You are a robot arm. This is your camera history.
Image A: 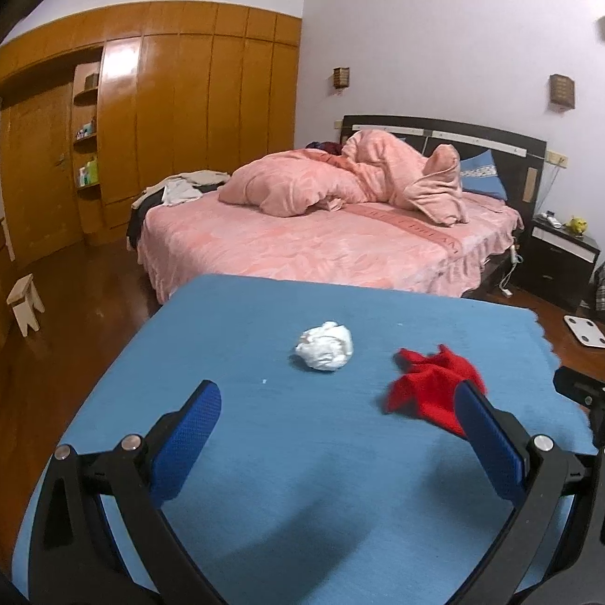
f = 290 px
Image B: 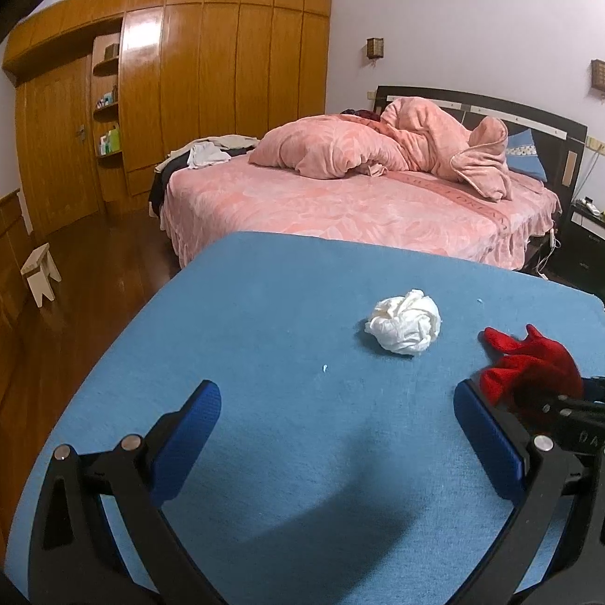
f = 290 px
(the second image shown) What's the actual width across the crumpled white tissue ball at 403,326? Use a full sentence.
In reality, the crumpled white tissue ball at 403,326 is 5.1 centimetres wide.
